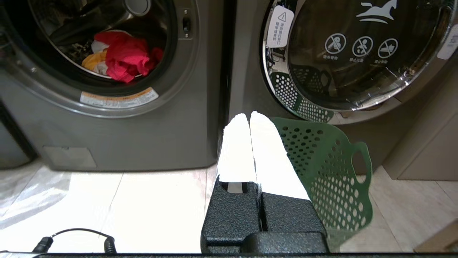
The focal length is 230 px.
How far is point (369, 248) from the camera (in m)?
0.782
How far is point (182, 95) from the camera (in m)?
0.722
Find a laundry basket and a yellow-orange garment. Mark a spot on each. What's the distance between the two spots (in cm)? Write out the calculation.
Laundry basket: pixel (320, 149), depth ≈ 81.7 cm
Yellow-orange garment: pixel (97, 57), depth ≈ 81.4 cm
Gap in the image plane ≈ 85.6 cm
Depth gap = 81.7 − 81.4 = 0.3 cm
Total distance = √(gap in the image plane² + depth gap²) = √(85.6² + 0.3²) = 85.6 cm
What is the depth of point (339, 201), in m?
0.695
